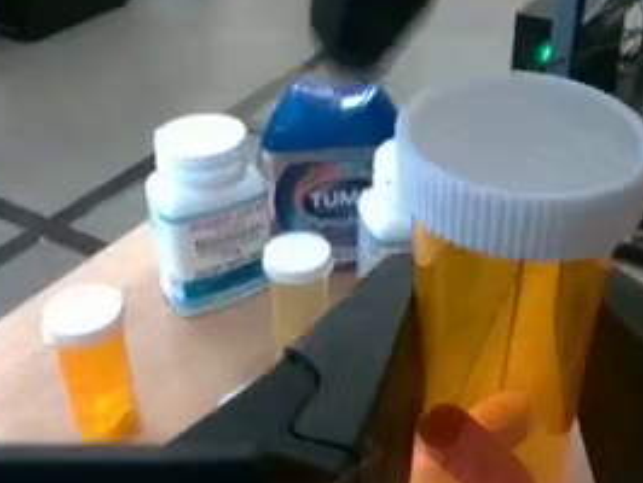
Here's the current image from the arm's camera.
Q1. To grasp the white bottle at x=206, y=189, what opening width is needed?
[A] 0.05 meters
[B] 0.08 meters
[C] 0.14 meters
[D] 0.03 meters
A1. [A]

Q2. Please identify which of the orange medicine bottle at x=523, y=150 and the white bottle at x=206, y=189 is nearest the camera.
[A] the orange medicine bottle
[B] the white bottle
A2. [A]

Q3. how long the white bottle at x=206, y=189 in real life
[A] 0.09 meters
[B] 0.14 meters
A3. [A]

